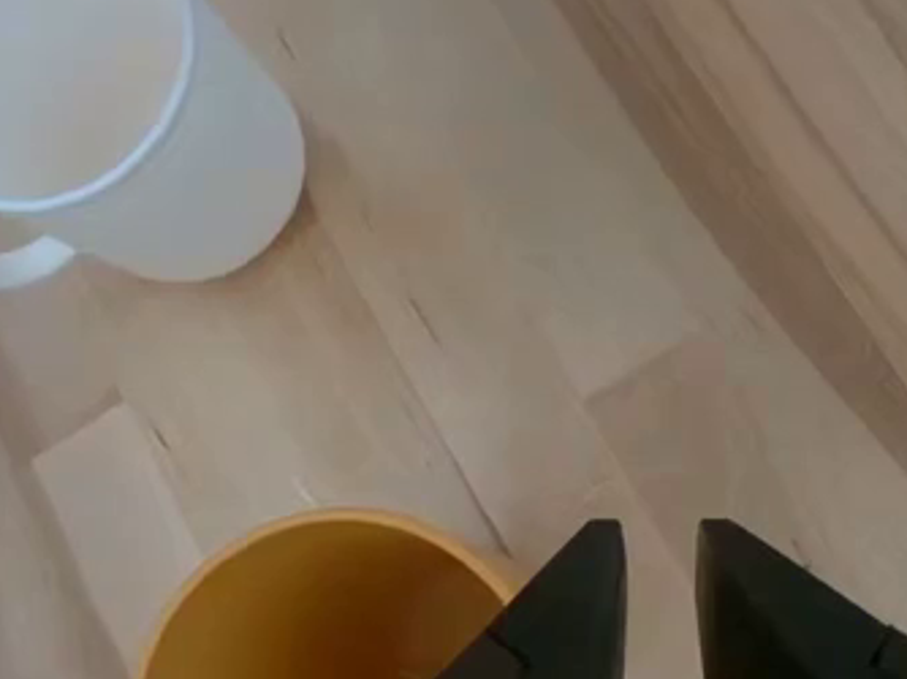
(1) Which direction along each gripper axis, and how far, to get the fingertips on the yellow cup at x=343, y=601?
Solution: Left by 7.8 cm, then down by 8.1 cm, then forward by 11.2 cm.
